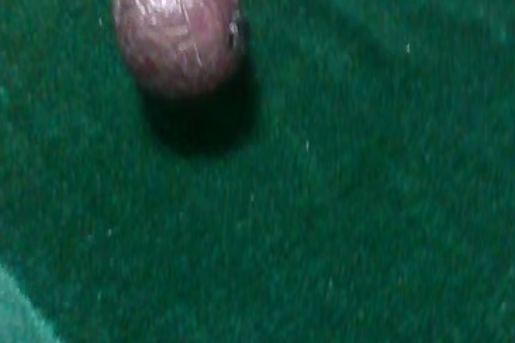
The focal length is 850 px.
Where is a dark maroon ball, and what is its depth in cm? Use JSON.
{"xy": [176, 3], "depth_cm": 33.2}
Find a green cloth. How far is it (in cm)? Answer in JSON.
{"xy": [386, 294], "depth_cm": 35.9}
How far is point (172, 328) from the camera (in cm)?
35.4
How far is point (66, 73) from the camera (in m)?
0.386
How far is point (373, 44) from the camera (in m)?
0.392
